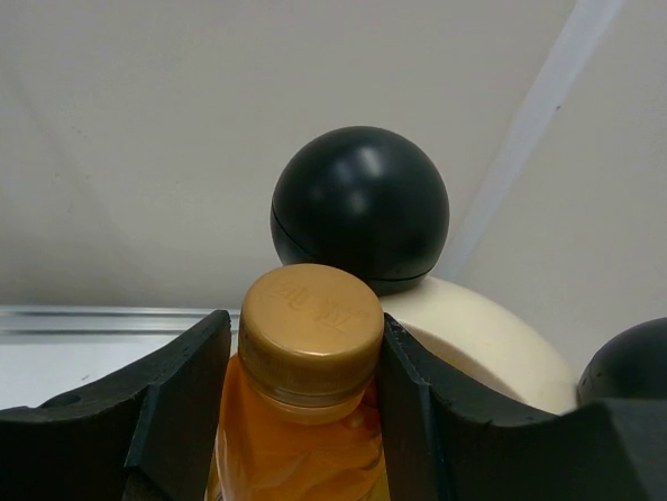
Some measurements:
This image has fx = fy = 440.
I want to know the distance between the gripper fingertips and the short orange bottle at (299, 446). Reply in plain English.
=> Right now, the short orange bottle at (299, 446) is 4.0 centimetres from the gripper tips.
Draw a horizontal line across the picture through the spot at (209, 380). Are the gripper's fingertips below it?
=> No.
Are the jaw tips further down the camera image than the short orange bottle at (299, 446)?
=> No.
